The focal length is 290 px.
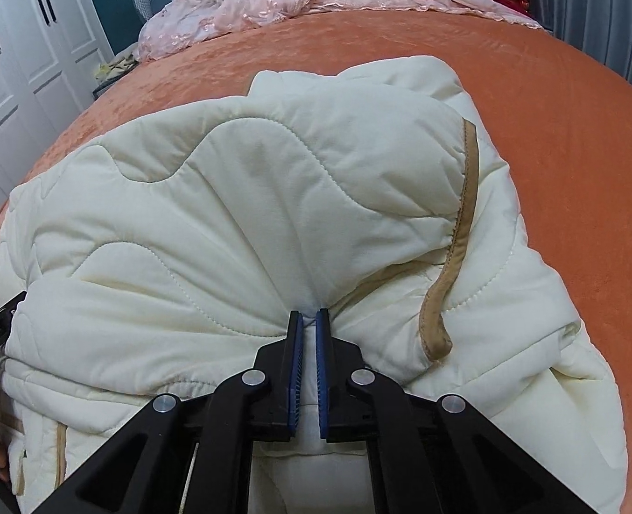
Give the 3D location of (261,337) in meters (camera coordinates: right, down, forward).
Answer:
(-0.021, 0.031, 0.108)

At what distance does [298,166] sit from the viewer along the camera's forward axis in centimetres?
9.9

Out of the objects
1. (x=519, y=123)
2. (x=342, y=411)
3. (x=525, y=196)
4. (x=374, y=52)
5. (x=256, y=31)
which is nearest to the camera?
(x=342, y=411)

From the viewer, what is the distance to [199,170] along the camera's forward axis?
0.111 meters

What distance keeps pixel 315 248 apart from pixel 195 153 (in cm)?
6.6

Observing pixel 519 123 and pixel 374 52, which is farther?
pixel 374 52

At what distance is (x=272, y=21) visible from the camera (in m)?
0.725

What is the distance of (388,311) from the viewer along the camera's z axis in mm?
100

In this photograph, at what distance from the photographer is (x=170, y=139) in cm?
11.6

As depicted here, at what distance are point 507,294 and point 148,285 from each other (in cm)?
14.5

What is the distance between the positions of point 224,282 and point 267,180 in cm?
4.3

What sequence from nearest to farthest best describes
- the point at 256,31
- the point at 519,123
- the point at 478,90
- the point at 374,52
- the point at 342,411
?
the point at 342,411
the point at 519,123
the point at 478,90
the point at 374,52
the point at 256,31

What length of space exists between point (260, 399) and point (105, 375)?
83 mm

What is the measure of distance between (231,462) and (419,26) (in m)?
0.754

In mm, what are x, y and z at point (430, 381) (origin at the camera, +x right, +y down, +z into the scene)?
(39, 43, 88)

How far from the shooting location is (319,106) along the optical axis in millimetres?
101

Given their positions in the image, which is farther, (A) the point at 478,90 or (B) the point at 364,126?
(A) the point at 478,90

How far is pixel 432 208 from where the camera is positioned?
3.91 inches

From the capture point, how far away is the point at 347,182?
0.096m

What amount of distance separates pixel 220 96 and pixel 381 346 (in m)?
0.363

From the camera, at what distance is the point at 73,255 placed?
4.57 inches

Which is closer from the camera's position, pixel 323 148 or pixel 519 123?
pixel 323 148

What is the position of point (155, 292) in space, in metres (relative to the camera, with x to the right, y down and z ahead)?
(-0.068, 0.015, 0.110)
